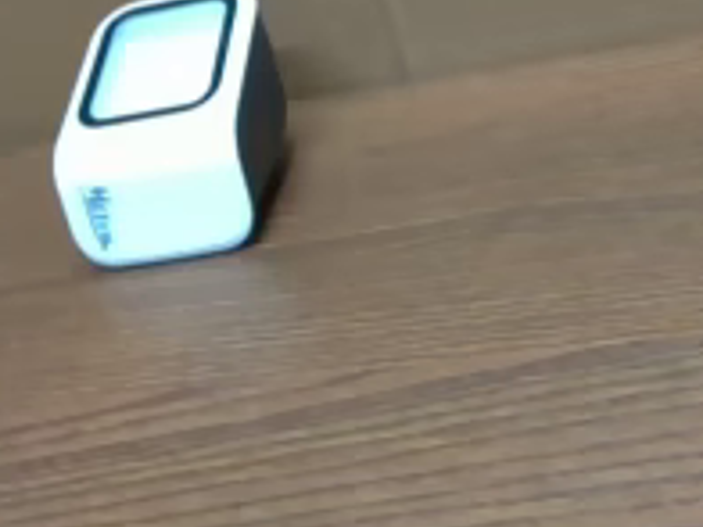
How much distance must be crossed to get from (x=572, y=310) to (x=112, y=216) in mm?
223

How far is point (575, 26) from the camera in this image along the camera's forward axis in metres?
0.612

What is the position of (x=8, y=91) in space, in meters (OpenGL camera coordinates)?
(-0.209, 0.108, -0.729)

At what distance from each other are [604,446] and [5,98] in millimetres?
495

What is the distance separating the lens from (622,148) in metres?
0.518

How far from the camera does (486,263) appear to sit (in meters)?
0.472

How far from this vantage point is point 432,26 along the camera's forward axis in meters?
0.634

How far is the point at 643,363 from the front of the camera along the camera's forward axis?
394mm

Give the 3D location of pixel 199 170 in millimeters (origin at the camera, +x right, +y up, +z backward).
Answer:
(-66, 42, -520)

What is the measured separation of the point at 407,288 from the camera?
1.555 feet

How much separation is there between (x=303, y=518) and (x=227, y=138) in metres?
0.193

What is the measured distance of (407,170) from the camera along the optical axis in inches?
22.09

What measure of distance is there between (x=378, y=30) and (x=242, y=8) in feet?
0.347

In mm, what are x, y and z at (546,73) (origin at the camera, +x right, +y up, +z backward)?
(105, 101, -606)

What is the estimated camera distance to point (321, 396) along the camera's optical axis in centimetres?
43.2

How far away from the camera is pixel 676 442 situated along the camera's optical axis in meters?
0.359

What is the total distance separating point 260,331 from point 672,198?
0.176 m
